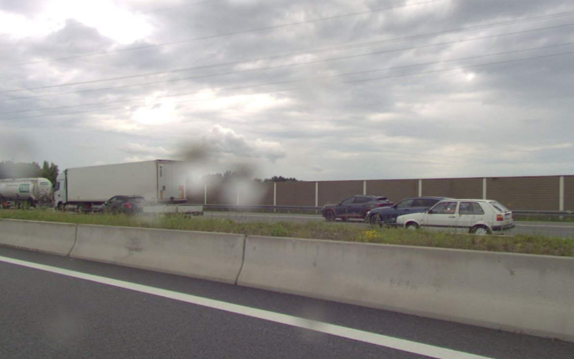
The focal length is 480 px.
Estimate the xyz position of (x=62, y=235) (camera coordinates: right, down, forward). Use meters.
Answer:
(-5.81, 1.40, 12.28)

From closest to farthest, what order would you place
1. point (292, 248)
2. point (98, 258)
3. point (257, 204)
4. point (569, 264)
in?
point (569, 264)
point (292, 248)
point (98, 258)
point (257, 204)

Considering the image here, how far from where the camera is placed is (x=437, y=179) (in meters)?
37.9

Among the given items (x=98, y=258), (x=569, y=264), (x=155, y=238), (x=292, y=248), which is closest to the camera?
(x=569, y=264)

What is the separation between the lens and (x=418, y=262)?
5.96 metres

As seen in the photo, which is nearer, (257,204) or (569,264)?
(569,264)

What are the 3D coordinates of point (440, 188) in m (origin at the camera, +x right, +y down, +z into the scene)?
(11.98, 0.74, 37.69)

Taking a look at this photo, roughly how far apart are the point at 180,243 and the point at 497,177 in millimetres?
31157

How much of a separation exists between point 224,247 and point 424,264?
3.66 meters

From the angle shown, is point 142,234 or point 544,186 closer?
point 142,234

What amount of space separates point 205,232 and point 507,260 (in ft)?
19.3

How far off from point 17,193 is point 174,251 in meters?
59.6

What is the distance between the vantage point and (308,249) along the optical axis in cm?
709

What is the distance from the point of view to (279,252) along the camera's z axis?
746 cm

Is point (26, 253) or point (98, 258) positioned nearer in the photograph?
point (98, 258)

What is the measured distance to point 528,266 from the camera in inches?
203

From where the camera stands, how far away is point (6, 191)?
61.8 metres

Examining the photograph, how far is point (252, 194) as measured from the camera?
49.6 meters

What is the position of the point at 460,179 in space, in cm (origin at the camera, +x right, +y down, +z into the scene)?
(1314, 2, 3674)

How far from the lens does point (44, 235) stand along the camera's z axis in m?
13.0

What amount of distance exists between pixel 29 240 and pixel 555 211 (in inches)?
1251

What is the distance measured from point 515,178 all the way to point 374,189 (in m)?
11.1

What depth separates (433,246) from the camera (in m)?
6.39
